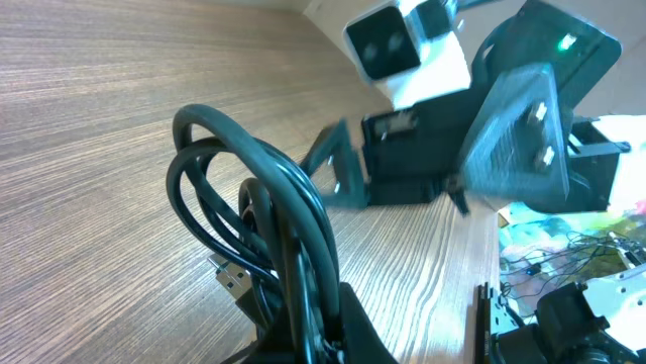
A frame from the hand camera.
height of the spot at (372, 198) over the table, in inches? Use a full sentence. The spot at (372, 198) is 6.2 inches above the table.
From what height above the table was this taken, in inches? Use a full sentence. The lens's height over the table is 10.9 inches.
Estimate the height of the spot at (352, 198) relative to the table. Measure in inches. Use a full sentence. Measured up from the table, the spot at (352, 198) is at 6.1 inches.
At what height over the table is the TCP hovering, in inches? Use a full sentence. The tool tip's height over the table is 8.0 inches.
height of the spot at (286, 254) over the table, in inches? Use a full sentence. Measured up from the table, the spot at (286, 254) is at 8.6 inches.
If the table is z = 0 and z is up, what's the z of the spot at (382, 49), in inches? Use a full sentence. The spot at (382, 49) is 9.2 inches above the table.
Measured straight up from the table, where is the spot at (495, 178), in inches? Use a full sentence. Measured up from the table, the spot at (495, 178) is at 9.6 inches.
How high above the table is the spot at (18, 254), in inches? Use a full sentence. Relative to the table, the height of the spot at (18, 254) is 0.0 inches.
